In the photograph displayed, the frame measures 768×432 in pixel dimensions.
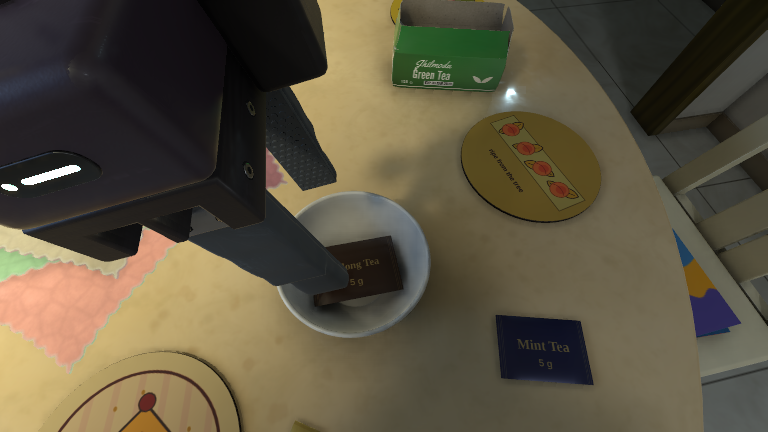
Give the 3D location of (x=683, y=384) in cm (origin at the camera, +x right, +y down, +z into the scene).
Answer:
(25.0, 14.1, 28.5)

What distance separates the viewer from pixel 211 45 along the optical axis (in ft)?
0.253

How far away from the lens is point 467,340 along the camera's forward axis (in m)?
0.299

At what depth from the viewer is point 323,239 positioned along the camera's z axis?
319 mm

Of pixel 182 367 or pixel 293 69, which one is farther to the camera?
pixel 182 367

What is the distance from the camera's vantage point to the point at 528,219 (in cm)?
35.5

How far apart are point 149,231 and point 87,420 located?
16.1 cm

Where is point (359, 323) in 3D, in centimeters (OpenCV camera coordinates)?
(-2.0, 8.8, 28.0)

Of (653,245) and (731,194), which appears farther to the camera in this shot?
(731,194)

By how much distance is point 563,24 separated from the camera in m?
1.794

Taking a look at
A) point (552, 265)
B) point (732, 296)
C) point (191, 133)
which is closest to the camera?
point (191, 133)

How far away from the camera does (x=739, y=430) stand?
0.917m

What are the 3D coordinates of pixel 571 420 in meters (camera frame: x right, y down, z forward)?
(0.149, 0.162, 0.271)

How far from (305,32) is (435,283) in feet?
0.889

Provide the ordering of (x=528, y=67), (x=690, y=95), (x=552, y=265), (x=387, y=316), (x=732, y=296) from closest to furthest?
1. (x=387, y=316)
2. (x=552, y=265)
3. (x=528, y=67)
4. (x=732, y=296)
5. (x=690, y=95)

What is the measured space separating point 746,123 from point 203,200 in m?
1.937

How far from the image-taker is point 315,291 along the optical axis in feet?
0.596

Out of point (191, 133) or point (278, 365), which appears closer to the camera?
point (191, 133)

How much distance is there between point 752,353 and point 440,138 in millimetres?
673

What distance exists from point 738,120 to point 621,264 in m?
1.594

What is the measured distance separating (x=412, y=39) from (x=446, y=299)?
0.964ft

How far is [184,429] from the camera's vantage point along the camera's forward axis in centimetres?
26.0

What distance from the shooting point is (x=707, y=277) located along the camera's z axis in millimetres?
614
